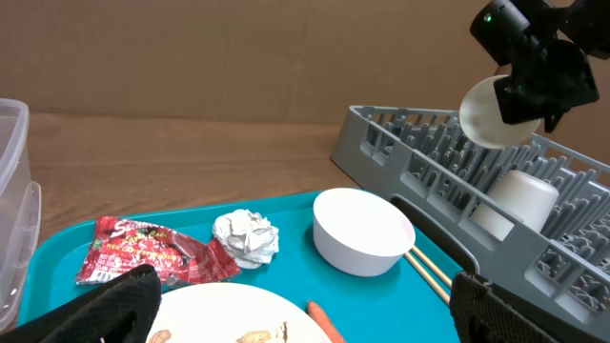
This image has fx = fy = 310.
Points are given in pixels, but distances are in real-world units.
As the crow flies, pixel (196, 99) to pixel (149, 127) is 10 centimetres.
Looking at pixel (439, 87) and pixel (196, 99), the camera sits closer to pixel (196, 99).
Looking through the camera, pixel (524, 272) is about 33 centimetres away.
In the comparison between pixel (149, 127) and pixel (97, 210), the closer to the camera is pixel (97, 210).
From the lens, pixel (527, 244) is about 32 centimetres away.
